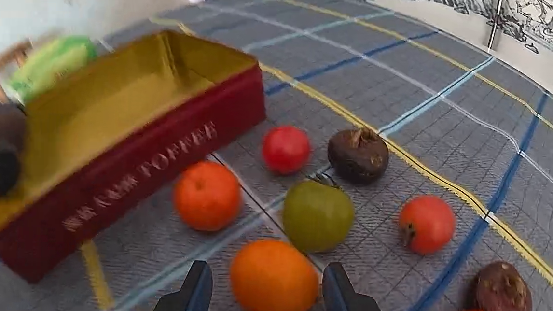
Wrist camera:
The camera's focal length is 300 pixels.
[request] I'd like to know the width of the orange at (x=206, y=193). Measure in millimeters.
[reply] 38 mm.
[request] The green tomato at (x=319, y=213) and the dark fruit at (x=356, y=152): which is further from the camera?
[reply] The dark fruit.
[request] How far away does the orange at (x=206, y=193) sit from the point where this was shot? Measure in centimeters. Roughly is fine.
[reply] 15 cm.
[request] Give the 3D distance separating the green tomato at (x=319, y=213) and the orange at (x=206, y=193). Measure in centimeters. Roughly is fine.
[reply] 6 cm.
